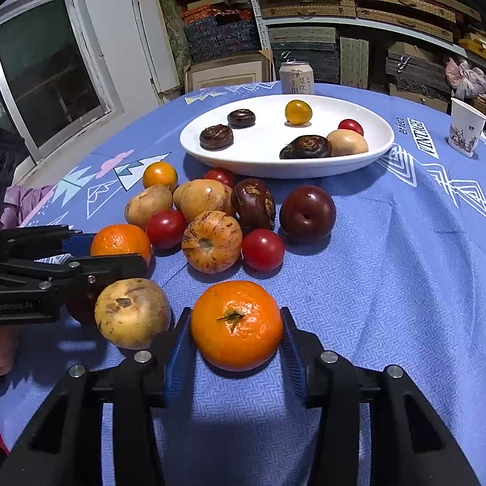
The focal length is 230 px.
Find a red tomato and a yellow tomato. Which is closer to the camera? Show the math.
Red tomato: at (263, 248), depth ≈ 13.9 cm
Yellow tomato: at (159, 172), depth ≈ 21.0 cm
Comparison: 13.9 < 21.0
Closer: red tomato
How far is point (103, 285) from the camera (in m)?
0.125
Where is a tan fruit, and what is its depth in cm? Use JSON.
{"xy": [132, 309], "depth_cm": 11.2}
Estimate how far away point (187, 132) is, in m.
0.256
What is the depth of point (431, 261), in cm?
12.3
